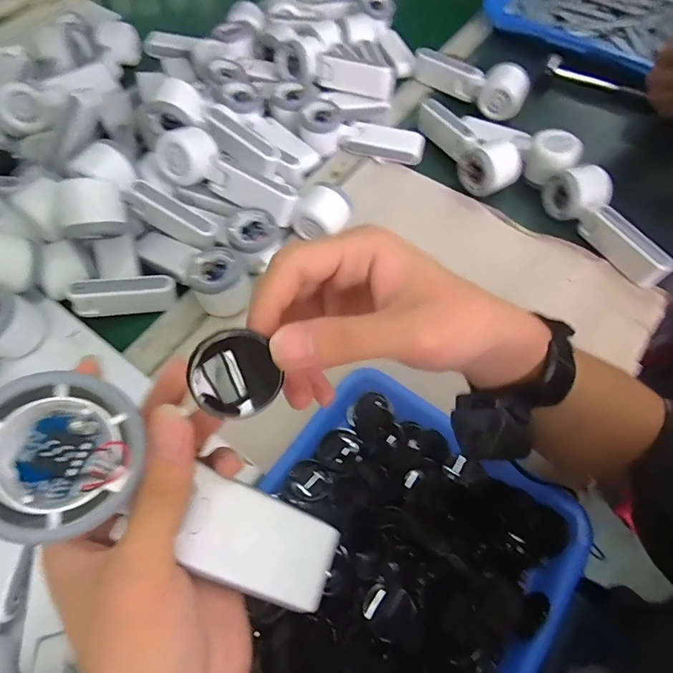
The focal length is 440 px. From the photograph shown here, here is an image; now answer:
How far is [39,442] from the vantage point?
0.507 feet

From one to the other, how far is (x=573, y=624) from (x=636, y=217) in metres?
0.616

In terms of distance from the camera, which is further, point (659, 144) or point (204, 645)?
point (659, 144)

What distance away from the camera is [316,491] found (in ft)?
1.281

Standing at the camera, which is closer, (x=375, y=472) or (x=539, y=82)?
(x=375, y=472)

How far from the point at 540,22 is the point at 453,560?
82.4 centimetres

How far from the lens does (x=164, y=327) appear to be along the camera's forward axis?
1.612 feet

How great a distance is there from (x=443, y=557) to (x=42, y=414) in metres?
0.320

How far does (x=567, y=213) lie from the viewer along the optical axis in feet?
1.779

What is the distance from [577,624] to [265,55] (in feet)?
2.786

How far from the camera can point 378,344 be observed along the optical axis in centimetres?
18.7

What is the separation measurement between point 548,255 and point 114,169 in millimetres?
509

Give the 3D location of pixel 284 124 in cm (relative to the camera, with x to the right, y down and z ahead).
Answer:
(-7.2, -29.5, 61.4)

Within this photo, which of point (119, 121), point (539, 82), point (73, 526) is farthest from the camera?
point (539, 82)

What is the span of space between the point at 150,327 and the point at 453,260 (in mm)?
381

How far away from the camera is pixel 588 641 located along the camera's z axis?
0.407 meters

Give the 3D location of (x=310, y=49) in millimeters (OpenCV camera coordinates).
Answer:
(-37, -405, 622)

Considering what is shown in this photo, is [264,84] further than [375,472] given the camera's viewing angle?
Yes

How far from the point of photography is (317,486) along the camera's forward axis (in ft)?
1.289

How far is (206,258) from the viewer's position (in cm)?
47.3

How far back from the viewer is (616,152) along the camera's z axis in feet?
2.206

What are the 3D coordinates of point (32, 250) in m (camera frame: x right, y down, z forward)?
(-0.306, -0.086, 0.444)

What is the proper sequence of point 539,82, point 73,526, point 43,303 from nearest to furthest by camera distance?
point 73,526 → point 43,303 → point 539,82
